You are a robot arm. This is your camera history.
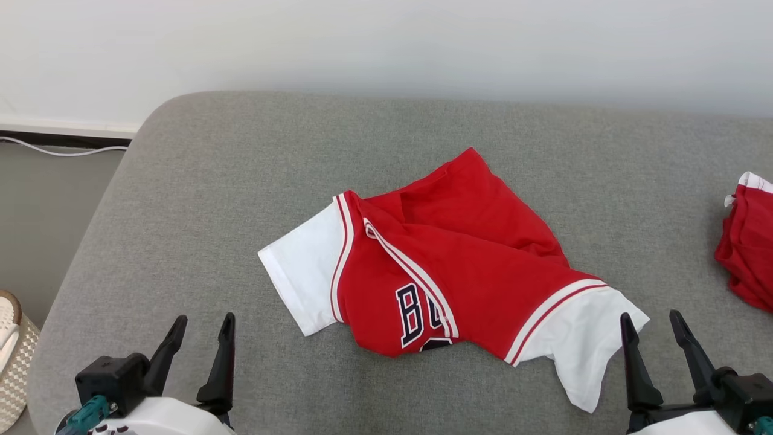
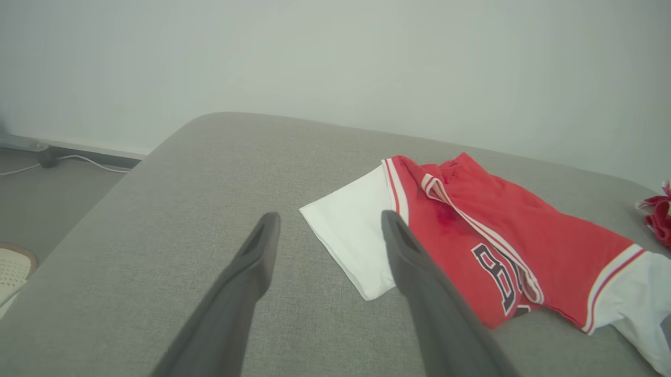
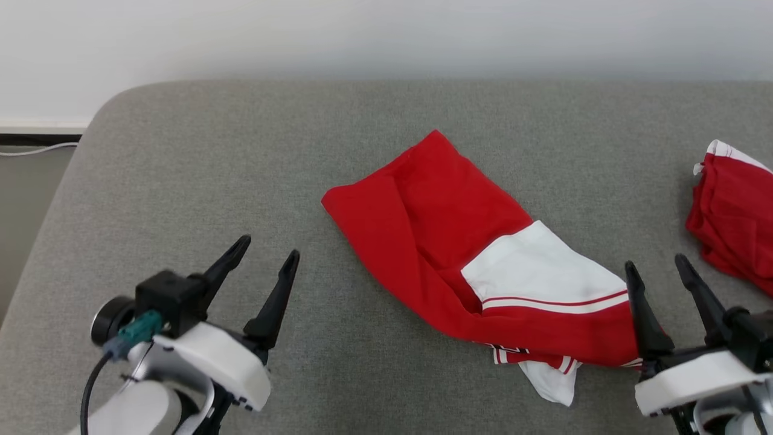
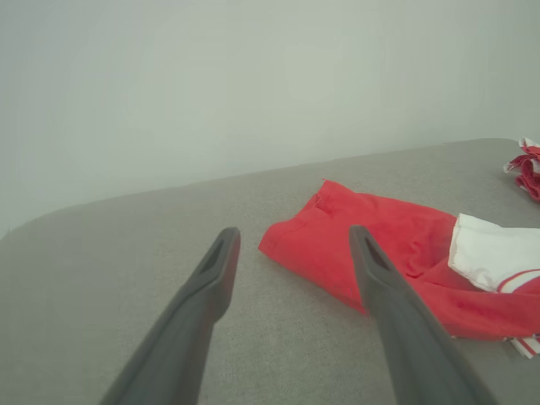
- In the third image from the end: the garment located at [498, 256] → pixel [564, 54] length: 0.606m.
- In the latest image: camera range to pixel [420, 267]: 0.283m.
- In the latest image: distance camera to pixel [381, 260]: 0.082m.
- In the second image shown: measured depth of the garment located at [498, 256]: 0.258m.
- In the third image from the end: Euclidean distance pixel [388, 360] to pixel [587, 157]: 0.860m.
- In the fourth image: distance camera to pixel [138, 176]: 0.648m.
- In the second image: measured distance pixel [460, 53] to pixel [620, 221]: 0.449m.
